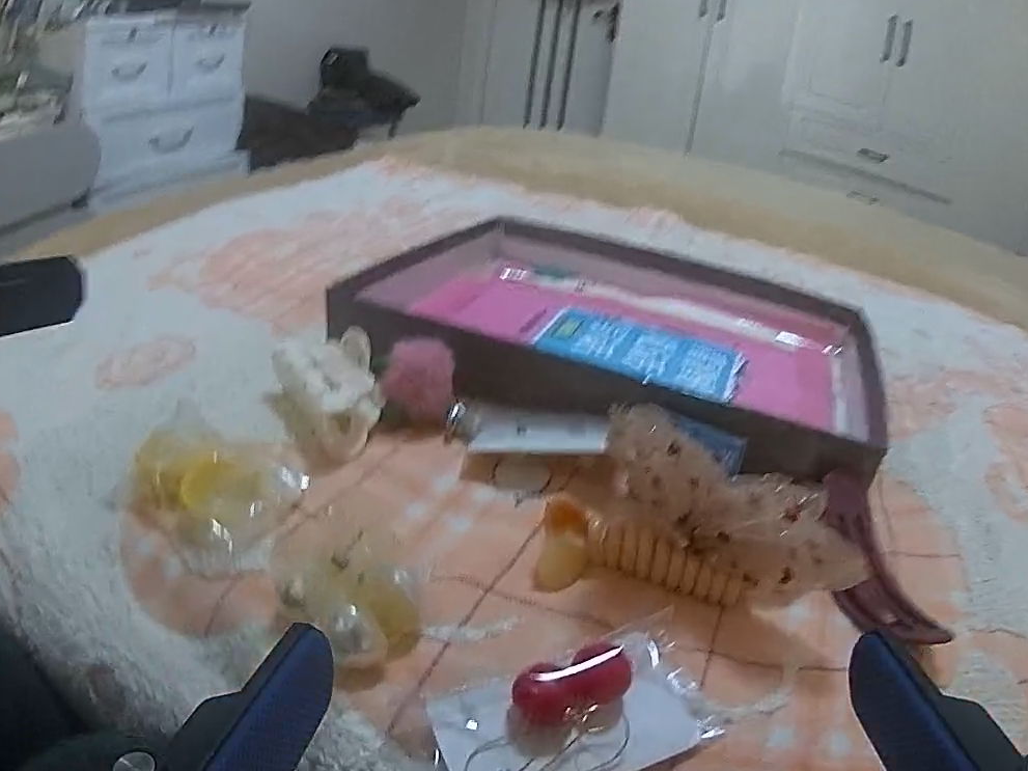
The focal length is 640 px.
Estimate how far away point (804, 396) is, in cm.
38.9
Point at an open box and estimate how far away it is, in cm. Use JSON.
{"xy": [495, 366], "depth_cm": 30.8}
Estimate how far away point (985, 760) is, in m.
0.069
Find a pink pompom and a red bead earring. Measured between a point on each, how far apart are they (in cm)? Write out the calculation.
Pink pompom: at (422, 377), depth ~ 27.4 cm
Red bead earring: at (573, 724), depth ~ 16.1 cm
Gap in the image plane ~ 12.8 cm
Depth gap = 27.4 - 16.1 = 11.3 cm
Total distance = sqrt(gap in the image plane**2 + depth gap**2) = sqrt(12.8**2 + 11.3**2) = 17.1 cm
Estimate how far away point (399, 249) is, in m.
0.512
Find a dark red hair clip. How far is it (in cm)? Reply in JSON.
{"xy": [884, 595], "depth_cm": 22.6}
